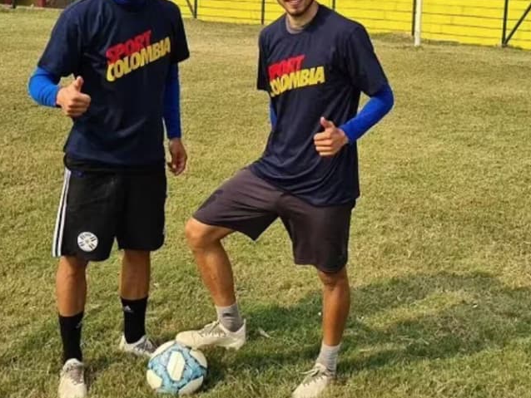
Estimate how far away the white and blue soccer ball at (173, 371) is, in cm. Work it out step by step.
Endpoints: (146, 368), (207, 368)
Actual size ≈ 22.8 cm
Apparent size = 207 − 146 = 61 px
Focal length ≈ 820 px
Depth = focal length × actual size ÷ apparent size = 820 × 22.8 ÷ 61 = 306.5 cm
